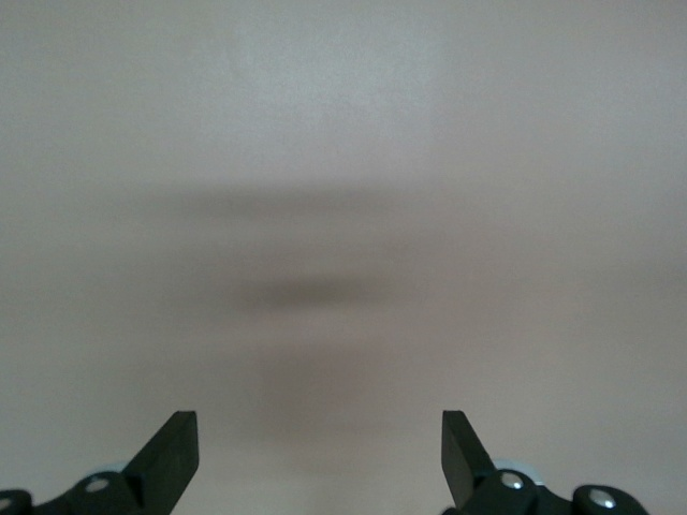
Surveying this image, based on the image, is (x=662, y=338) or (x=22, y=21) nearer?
(x=22, y=21)

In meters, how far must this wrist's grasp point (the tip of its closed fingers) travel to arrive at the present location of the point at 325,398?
0.389

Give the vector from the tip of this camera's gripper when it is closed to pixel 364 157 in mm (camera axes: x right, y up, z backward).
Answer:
(29, 176, -286)

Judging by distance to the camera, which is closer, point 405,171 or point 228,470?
point 405,171

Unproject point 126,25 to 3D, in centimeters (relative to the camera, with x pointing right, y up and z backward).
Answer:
(-21.1, 22.6, -39.3)

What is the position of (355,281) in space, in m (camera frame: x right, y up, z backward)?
(0.011, -0.023, -0.493)

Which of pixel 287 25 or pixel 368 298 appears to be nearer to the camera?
pixel 287 25

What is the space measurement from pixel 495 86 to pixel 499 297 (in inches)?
9.51

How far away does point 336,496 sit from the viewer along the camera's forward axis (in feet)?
1.902

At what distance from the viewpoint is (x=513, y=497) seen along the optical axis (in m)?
0.098

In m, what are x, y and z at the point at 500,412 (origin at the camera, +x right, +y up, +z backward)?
(0.207, -0.203, -0.557)

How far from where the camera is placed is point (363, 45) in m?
0.415

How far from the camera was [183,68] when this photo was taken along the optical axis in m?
0.413

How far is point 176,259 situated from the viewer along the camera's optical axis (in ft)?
1.556

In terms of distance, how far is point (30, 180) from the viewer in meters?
0.434

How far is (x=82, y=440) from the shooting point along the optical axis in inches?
21.06

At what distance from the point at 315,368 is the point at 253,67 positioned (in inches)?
13.80

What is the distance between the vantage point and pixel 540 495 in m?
0.101

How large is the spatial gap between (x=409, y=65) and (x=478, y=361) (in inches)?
14.18

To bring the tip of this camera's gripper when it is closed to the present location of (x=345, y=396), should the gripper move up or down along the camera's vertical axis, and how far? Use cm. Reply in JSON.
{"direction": "down", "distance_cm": 11.1}

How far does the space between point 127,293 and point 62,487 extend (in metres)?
0.301

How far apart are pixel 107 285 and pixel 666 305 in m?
0.682

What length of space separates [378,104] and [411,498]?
52.9cm

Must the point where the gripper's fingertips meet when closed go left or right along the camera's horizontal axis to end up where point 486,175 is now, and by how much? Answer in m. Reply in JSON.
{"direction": "right", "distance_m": 0.166}

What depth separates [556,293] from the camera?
1.669 feet
